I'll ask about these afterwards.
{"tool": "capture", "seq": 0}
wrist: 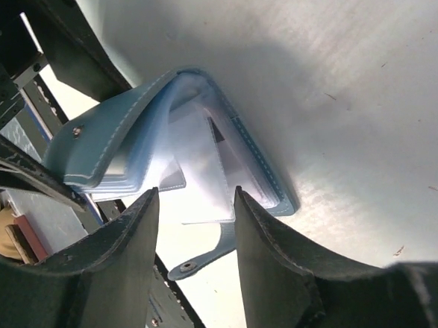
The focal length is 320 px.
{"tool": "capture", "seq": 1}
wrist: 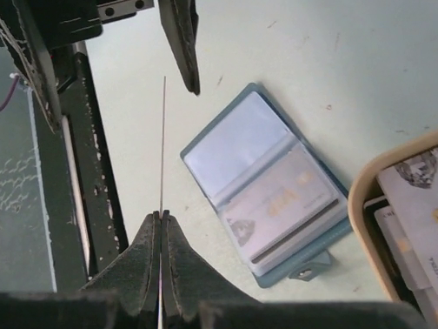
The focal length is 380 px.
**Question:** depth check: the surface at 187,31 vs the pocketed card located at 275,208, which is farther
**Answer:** The pocketed card located at 275,208

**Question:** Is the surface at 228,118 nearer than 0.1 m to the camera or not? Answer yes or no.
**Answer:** No

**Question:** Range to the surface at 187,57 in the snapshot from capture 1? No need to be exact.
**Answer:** Approximately 0.19 m

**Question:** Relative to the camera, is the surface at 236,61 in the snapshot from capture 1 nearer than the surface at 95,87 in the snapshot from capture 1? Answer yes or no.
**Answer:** Yes

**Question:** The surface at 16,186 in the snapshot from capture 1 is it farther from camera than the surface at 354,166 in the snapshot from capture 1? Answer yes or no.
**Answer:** Yes

